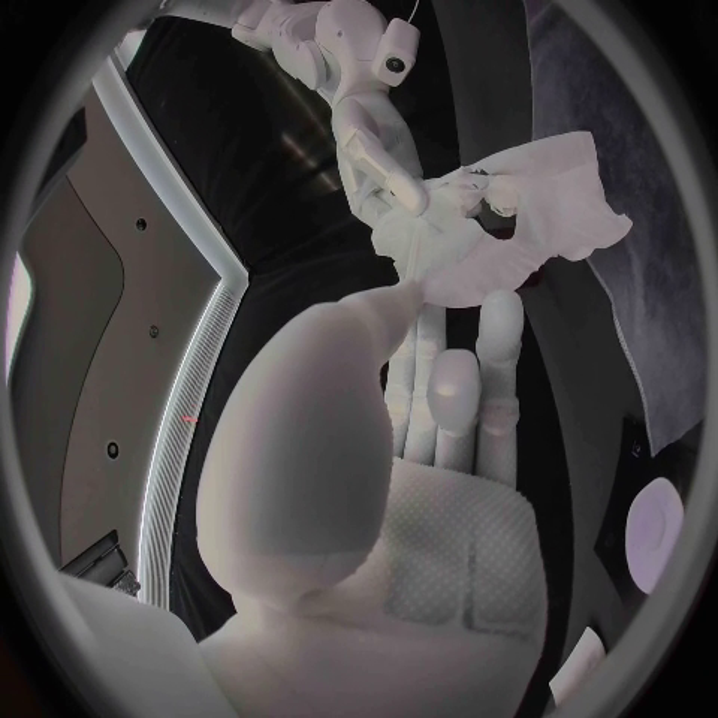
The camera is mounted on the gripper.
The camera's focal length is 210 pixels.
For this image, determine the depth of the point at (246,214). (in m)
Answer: 1.088 m
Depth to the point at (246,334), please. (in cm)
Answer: 109.7 cm
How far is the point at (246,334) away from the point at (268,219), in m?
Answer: 0.614 m
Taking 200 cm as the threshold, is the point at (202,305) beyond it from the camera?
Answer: no
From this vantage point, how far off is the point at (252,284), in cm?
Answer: 136.5 cm
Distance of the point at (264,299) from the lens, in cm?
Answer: 118.6 cm
